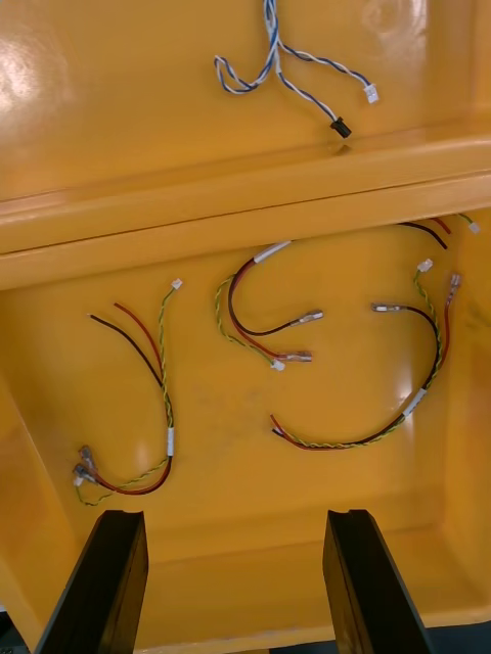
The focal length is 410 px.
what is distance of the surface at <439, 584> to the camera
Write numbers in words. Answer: Thirty centimetres
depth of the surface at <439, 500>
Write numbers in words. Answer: Thirty-three centimetres
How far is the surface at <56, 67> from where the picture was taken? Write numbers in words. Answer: Twenty centimetres
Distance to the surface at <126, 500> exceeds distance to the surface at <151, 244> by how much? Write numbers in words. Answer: Fourteen centimetres
